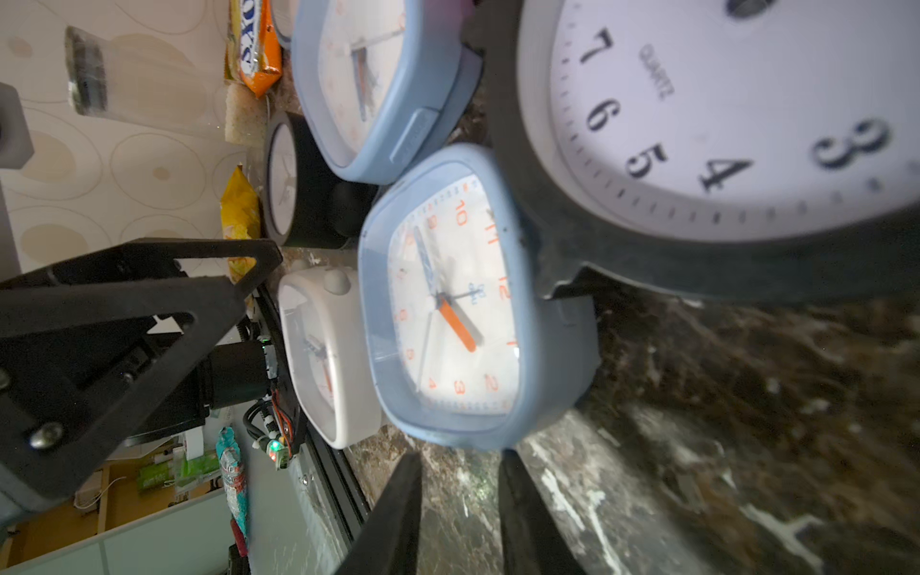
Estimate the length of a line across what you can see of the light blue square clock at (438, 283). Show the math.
Physical size: about 9.5 cm
Edges: (381, 199), (537, 428)
Size in pixels = sqrt((537 - 381)^2 + (428 - 199)^2) = 277 px
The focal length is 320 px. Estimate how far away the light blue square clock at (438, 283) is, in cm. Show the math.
Depth = focal length * physical size / size in pixels = 320 * 9.5 / 277 = 11.0 cm
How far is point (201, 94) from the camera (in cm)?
36.1
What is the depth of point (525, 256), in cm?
8.2
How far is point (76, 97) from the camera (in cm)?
28.6
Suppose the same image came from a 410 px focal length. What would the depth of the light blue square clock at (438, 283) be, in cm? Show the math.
Depth = focal length * physical size / size in pixels = 410 * 9.5 / 277 = 14.1 cm
